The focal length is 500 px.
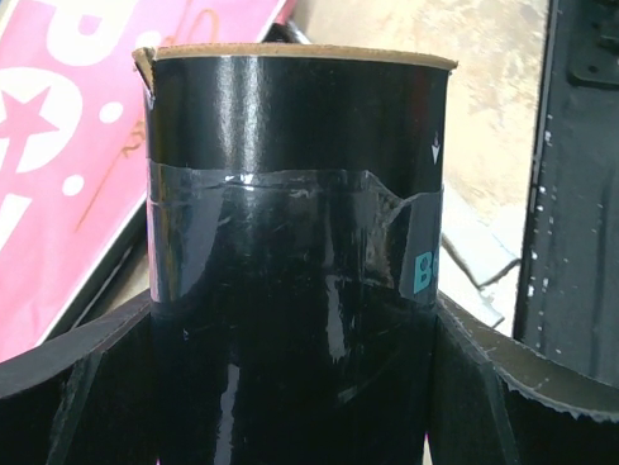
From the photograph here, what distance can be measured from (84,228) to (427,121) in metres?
0.311

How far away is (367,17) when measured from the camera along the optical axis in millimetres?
402

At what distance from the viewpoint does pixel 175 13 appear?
390mm

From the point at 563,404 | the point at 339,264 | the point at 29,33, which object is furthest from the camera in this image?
the point at 29,33

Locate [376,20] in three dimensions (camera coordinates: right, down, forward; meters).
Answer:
(0.056, -0.175, 0.400)

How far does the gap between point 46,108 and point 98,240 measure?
5.29 inches

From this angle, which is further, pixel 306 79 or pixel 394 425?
pixel 394 425

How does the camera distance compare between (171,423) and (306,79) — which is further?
(171,423)

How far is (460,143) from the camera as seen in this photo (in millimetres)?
353

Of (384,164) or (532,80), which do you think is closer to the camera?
(384,164)

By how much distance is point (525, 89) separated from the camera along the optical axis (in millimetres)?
360

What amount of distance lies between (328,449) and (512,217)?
27.5 cm

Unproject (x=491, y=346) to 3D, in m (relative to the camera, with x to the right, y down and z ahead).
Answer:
(0.036, 0.022, 0.096)

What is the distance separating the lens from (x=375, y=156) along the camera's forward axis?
3.28 inches

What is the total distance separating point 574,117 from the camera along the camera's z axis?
0.342m

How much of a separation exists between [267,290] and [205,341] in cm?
1.6

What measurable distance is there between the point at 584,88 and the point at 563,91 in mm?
15

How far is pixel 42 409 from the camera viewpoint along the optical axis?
0.247 ft

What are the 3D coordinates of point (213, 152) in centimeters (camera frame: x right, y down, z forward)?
(-1.6, -1.3, 8.2)

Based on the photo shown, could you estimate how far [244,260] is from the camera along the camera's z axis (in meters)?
0.086

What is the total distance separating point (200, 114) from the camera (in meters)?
0.082

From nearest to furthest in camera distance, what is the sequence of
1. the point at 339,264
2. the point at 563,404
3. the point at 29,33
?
1. the point at 563,404
2. the point at 339,264
3. the point at 29,33

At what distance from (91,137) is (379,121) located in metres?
0.344
